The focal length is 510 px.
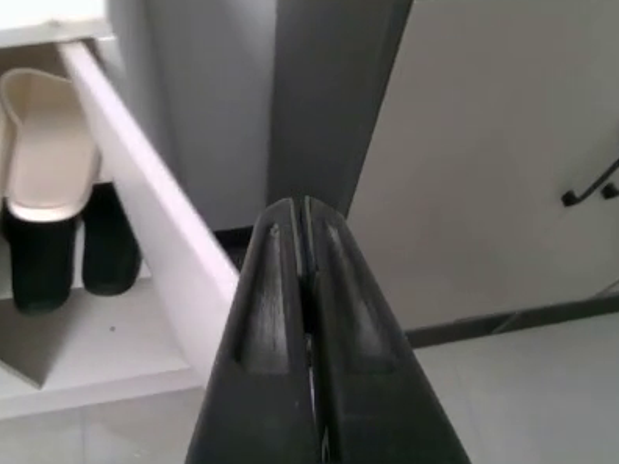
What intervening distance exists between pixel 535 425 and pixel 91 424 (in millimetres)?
898

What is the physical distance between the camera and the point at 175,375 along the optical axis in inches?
37.93

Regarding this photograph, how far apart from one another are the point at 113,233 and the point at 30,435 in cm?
50.7

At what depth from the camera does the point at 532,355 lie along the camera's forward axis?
1156 millimetres

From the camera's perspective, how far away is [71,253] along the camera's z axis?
0.70m

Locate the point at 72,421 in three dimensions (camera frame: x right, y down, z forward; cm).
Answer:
(-45.5, 36.3, 93.2)

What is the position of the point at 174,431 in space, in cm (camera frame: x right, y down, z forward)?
(-26.3, 38.6, 95.7)

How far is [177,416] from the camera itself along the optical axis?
3.169 ft

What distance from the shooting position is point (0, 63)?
53.1 cm

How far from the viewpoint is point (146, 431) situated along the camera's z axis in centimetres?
95.1

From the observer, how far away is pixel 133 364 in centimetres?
86.6

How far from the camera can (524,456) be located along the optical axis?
3.482 ft

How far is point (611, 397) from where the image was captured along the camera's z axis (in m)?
1.14

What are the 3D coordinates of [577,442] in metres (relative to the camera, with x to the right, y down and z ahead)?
(0.546, 0.434, 1.087)

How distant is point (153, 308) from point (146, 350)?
7.6 cm

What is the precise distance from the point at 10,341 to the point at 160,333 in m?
0.27

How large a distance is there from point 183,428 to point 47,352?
0.962 ft

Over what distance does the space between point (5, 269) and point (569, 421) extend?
111.1 cm
